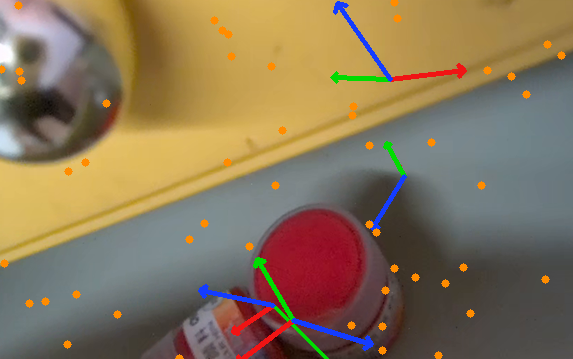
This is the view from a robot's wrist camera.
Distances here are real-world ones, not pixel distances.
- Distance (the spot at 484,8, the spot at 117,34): 0.04 m.
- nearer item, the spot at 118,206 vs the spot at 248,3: The spot at 248,3.
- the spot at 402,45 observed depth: 0.06 m.
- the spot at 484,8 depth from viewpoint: 0.06 m.
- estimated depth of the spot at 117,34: 0.05 m.
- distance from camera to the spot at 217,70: 0.06 m.
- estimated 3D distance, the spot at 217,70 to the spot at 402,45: 0.02 m.
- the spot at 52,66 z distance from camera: 0.04 m.
